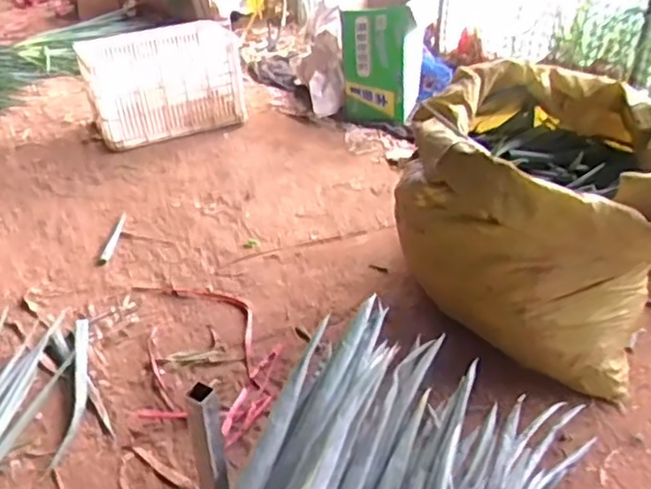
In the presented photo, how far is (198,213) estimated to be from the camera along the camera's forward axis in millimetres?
1937

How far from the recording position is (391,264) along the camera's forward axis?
166.6 centimetres

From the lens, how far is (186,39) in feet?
8.214

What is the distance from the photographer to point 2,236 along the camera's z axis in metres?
1.863

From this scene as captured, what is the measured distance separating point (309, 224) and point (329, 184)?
27.6 cm

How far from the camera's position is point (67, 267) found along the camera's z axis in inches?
68.56

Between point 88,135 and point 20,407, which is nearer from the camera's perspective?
point 20,407

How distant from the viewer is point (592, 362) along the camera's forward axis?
1.203 meters

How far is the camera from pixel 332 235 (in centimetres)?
182.1

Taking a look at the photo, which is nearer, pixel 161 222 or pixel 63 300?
pixel 63 300

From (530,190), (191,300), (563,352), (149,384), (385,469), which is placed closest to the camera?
(385,469)

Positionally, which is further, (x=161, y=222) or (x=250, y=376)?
(x=161, y=222)

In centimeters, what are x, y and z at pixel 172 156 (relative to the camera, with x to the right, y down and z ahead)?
(-54.0, -31.0, 230.8)

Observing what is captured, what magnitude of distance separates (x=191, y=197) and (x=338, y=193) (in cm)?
45.7

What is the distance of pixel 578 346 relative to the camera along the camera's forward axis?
1.203 metres

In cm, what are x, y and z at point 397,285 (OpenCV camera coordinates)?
(17.6, 10.0, 159.2)

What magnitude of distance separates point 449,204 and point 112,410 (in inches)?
30.34

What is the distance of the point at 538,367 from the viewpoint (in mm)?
1268

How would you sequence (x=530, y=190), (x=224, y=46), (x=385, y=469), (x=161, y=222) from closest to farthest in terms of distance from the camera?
1. (x=385, y=469)
2. (x=530, y=190)
3. (x=161, y=222)
4. (x=224, y=46)

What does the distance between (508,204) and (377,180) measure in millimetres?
1034

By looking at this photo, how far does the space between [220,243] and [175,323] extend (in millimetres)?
350

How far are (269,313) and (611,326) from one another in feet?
2.451

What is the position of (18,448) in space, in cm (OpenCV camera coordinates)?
(-55.9, 37.1, 119.6)
